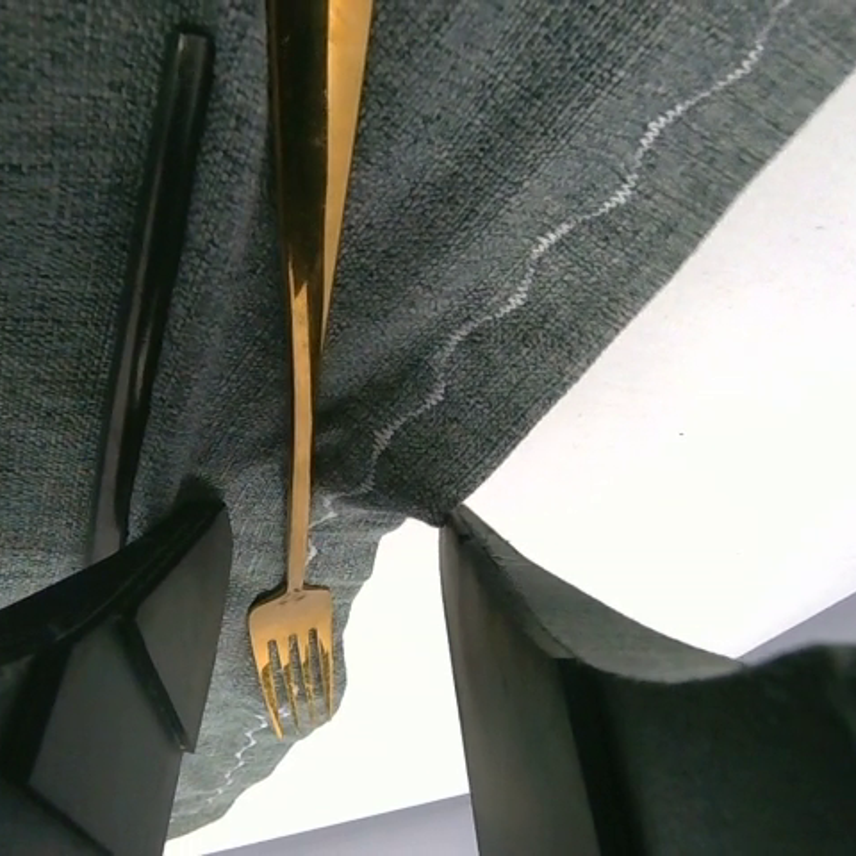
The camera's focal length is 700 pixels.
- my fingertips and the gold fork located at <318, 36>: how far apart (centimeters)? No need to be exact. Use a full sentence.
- The gold fork located at <318, 36> sits 9 centimeters from the gripper's fingertips.
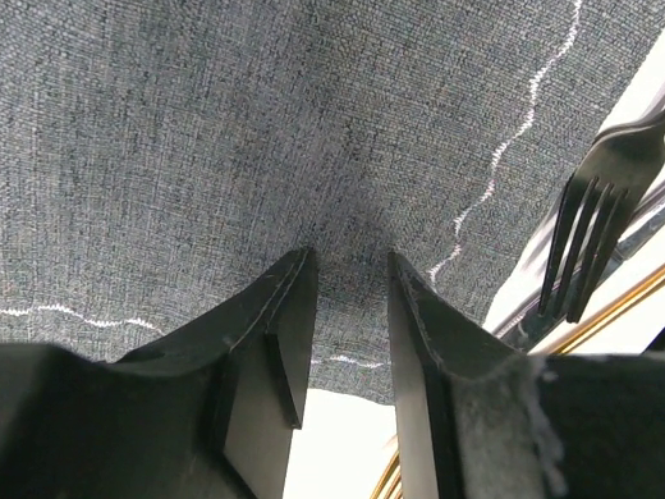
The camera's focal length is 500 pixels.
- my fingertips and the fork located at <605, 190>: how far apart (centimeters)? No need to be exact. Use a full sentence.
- The fork located at <605, 190> sits 8 centimeters from the gripper's fingertips.
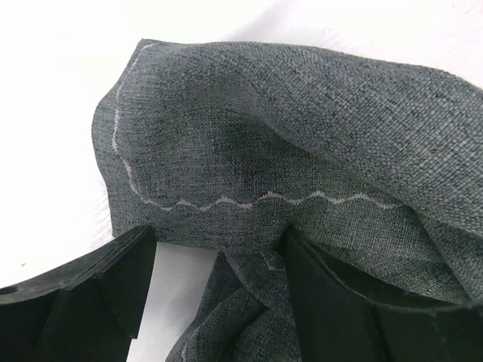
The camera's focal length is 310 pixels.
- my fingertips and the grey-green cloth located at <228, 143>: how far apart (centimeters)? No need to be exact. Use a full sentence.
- The grey-green cloth located at <228, 143> sits 5 centimeters from the gripper's fingertips.
